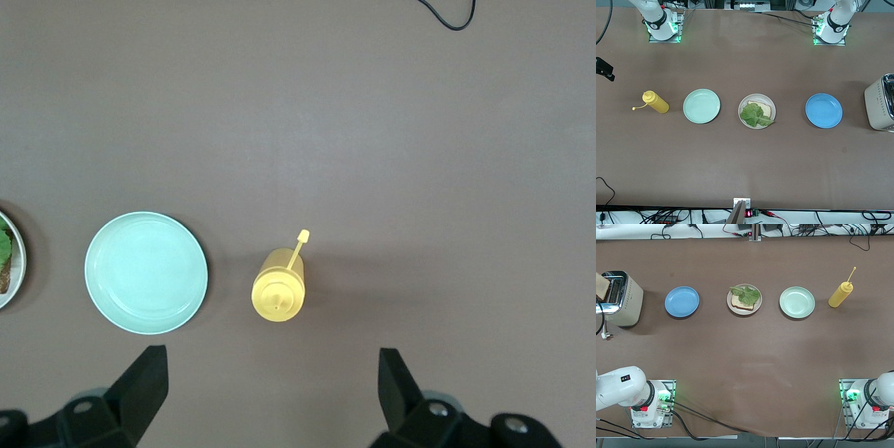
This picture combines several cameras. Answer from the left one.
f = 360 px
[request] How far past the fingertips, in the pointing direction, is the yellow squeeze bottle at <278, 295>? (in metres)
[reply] Estimated 0.244 m.
